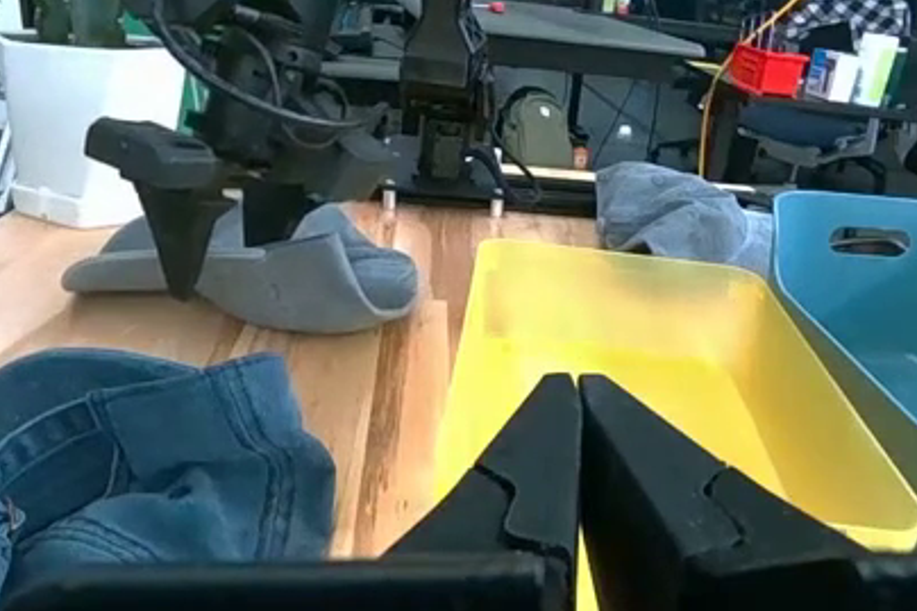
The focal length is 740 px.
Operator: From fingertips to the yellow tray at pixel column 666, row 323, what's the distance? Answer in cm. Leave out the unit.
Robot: 40.0
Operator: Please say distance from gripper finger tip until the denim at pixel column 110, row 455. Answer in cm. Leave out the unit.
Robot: 27.3
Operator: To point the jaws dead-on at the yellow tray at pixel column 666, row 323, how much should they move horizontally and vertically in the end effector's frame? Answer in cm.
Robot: right 9.2, then down 15.0
